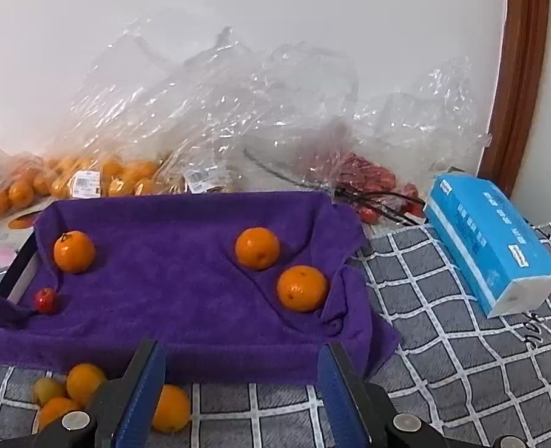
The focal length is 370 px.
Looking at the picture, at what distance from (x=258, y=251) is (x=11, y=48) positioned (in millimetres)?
482

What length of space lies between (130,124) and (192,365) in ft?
1.084

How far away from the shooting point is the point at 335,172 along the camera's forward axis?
0.418 meters

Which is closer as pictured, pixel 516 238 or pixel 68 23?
pixel 516 238

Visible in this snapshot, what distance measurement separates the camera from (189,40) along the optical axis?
0.456 meters

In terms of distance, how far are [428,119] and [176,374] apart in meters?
0.426

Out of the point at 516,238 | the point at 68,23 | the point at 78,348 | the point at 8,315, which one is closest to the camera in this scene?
the point at 78,348

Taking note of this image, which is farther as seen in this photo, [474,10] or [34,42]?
[474,10]

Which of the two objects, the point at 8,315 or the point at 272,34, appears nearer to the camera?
the point at 8,315

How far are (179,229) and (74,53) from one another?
1.026 feet

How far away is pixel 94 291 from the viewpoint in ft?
1.053

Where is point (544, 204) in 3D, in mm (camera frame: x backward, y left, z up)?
(-490, -435, 41)

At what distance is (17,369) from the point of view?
24.5 cm

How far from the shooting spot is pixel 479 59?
0.499 m

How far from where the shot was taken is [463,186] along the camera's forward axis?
14.30 inches

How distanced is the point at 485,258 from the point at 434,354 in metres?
0.104

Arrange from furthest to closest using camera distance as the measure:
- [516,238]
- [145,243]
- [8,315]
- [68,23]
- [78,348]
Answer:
[68,23] → [145,243] → [516,238] → [8,315] → [78,348]

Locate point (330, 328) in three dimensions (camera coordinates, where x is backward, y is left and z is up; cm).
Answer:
(-29.1, -4.5, -8.3)

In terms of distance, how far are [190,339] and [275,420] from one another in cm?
9.5

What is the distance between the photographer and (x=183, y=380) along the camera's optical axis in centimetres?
25.2

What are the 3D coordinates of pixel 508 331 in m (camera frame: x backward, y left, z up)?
(-0.290, -0.220, -0.094)

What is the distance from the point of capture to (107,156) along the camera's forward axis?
1.485 ft

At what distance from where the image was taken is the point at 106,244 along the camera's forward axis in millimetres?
377
